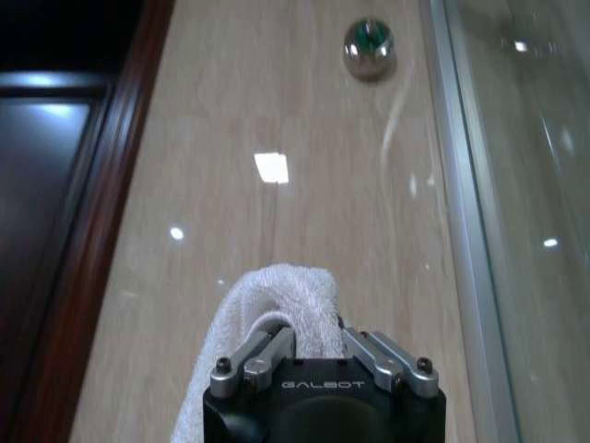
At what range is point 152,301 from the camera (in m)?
0.428

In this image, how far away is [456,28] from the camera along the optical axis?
51.6 cm

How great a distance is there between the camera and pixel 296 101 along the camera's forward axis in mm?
521

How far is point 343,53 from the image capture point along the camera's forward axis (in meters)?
0.542

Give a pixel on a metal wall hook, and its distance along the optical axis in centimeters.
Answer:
(370, 45), 50.9 centimeters

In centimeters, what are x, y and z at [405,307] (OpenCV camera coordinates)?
(13.9, 8.0, 39.8)

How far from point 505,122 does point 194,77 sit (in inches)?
20.39

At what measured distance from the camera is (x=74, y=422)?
1.255ft

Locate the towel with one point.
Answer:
(277, 293)

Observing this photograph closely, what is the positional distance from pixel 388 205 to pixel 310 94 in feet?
0.662

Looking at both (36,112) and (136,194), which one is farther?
(36,112)

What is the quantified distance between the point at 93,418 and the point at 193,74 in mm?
440

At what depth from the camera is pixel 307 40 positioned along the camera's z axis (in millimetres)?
564

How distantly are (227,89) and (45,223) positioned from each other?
423 mm

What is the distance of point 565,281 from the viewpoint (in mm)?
352

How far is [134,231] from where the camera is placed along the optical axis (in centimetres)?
46.4

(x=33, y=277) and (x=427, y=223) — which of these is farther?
(x=33, y=277)

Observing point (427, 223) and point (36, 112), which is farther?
point (36, 112)

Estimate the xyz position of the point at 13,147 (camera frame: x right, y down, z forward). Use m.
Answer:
(-0.638, -0.132, 0.665)
